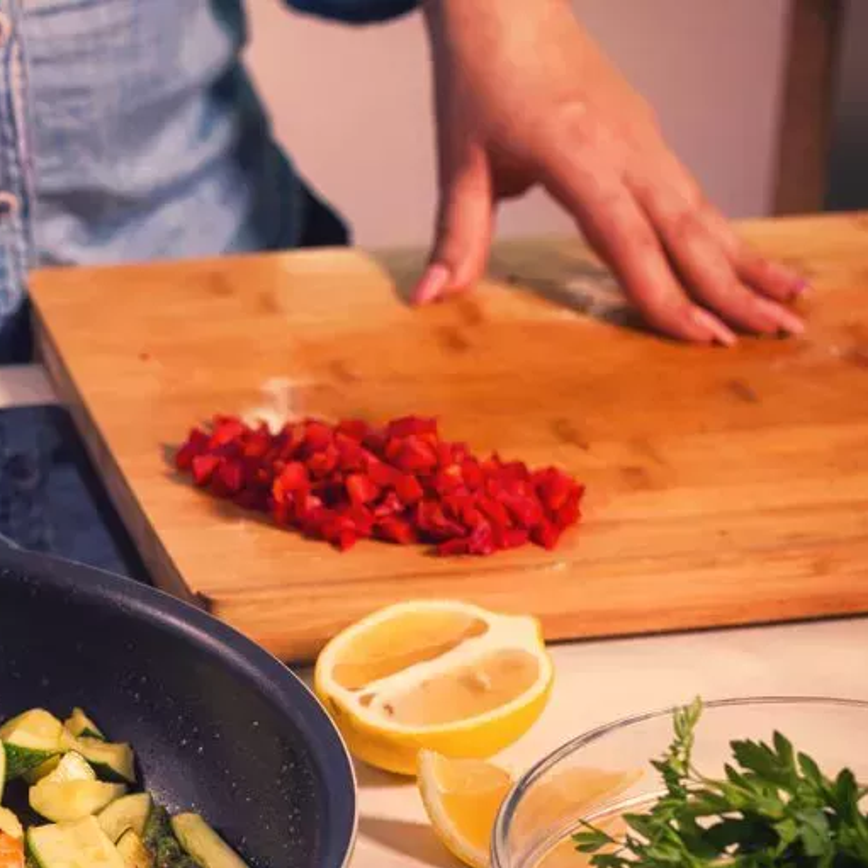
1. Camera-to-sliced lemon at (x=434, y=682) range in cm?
about 85.3 centimetres
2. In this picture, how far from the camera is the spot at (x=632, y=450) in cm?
about 101.2 centimetres
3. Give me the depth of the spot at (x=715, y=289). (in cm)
about 111.4 centimetres
